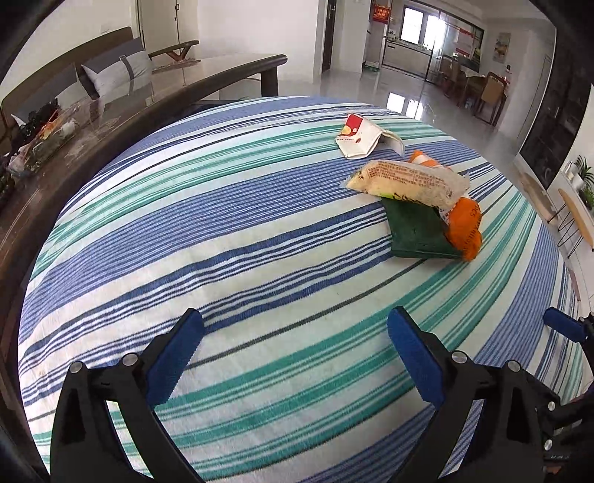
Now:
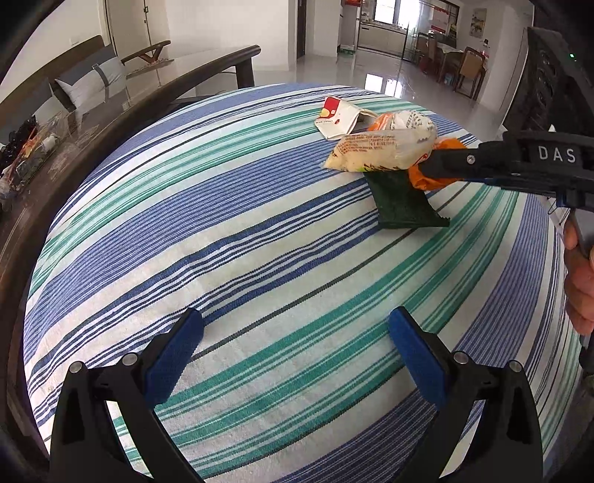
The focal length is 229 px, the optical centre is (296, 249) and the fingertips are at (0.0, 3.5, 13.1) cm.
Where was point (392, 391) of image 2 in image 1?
[386, 420]
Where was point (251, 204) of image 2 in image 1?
[265, 217]
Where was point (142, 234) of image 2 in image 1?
[152, 234]
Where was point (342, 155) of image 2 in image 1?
[368, 178]
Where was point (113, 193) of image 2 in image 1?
[126, 189]
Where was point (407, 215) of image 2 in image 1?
[420, 244]
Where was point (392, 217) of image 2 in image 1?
[405, 245]
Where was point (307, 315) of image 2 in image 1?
[310, 336]
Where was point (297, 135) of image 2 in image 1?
[317, 150]
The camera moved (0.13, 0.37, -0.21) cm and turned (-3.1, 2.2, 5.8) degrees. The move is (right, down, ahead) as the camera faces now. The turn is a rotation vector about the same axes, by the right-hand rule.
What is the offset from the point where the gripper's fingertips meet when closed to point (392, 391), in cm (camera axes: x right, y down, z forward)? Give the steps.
Same point in image 1: (386, 420)
Lens distortion: too large to triangulate
Depth by eye ~ 9.1 cm
Right of the camera ~ 4.8 cm
Down from the camera ~ 7.1 cm
From the fingertips = (right, down, depth) - fingertips = (4.8, 7.1, 9.1) - (0.0, 3.5, 13.1) = (4.8, 3.6, -4.0) cm
If I closed now, would that point be between the fingertips? no
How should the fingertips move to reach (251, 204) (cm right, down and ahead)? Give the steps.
Same point in image 1: (265, 217)
Lens distortion: small
Corrected for the turn = (265, 217) rotated by (3.1, -2.2, -5.8) degrees = (252, 208)
Shift in y = 208 - 204 = 4 px, too small to triangulate
Depth by eye ~ 15.7 cm
Right of the camera = (x - centre x) * depth / focal length = (251 - 296) * 15.7 / 229 = -3.1 cm
Down from the camera = (y - centre y) * depth / focal length = (204 - 249) * 15.7 / 229 = -3.1 cm
From the fingertips = (right, down, depth) - fingertips = (-3.1, -3.1, 15.7) - (0.0, 3.5, 13.1) = (-3.1, -6.6, 2.6) cm
If I closed now, would that point be between the fingertips? no
